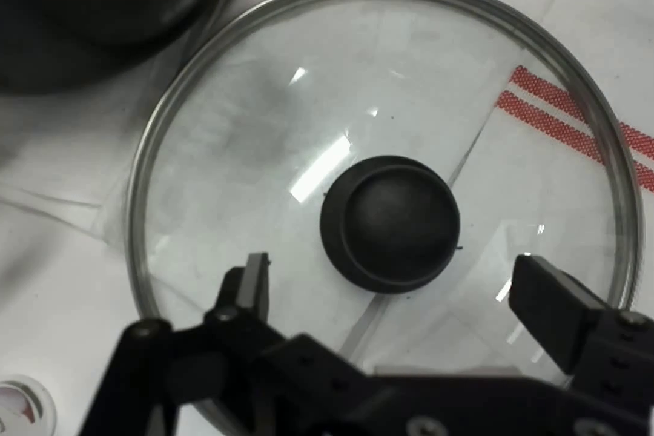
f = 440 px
Query: More than 1.2 inches wide: is that true of the black knob? Return a boolean.
Result: True
